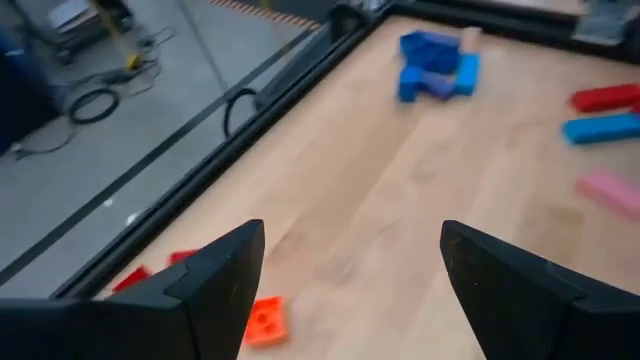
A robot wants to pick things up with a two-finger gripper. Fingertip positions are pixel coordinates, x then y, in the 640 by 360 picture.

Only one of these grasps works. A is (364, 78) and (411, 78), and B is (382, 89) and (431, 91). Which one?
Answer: B

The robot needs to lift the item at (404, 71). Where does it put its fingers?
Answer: [[390, 88], [424, 92]]

